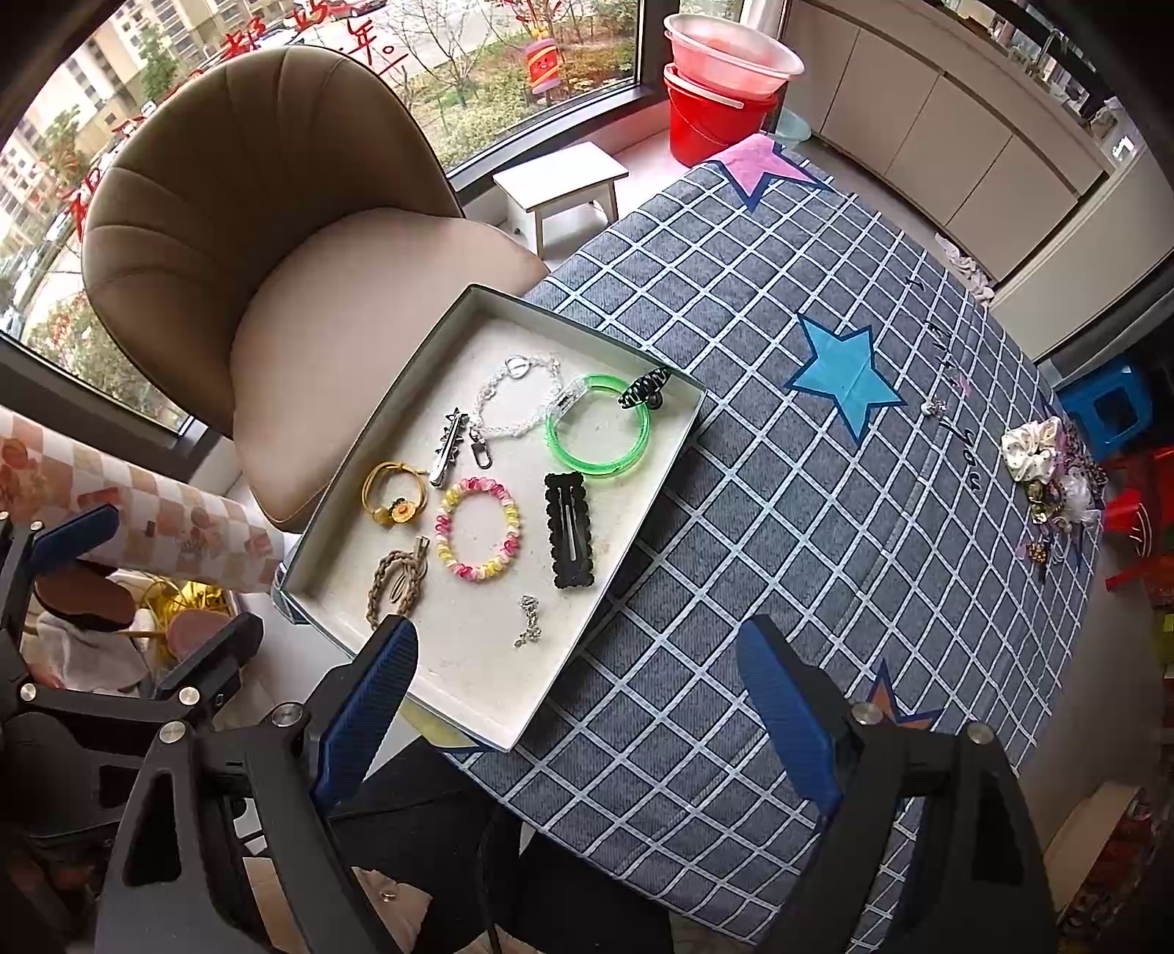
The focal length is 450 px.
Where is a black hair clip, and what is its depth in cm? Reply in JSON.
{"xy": [569, 529], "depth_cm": 32.0}
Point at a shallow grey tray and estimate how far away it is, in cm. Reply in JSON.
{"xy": [417, 365], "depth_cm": 33.2}
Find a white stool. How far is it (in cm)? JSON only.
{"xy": [562, 184], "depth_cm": 86.3}
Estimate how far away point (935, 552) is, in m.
0.31
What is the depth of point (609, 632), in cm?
31.2
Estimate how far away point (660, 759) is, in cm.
29.0
